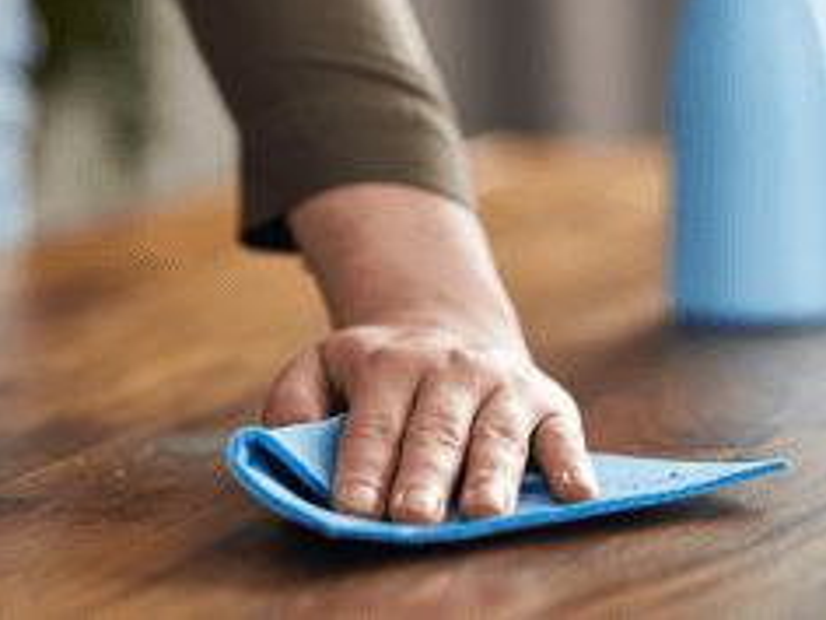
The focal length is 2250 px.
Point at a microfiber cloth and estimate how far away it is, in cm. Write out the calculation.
Location: (313, 467)
Edge pixels: (236, 474), (782, 467)
Span in the image = √((782 - 236)² + (474 - 467)²) = 546 px
Physical span ≈ 18.1 cm
Distance = focal length × physical span / span in the image = 2250 × 18.1 / 546 = 74.6 cm
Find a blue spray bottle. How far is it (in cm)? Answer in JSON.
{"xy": [754, 71], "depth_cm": 98.7}
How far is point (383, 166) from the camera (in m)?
0.88
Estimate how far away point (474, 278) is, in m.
0.84
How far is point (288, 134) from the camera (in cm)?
89.6
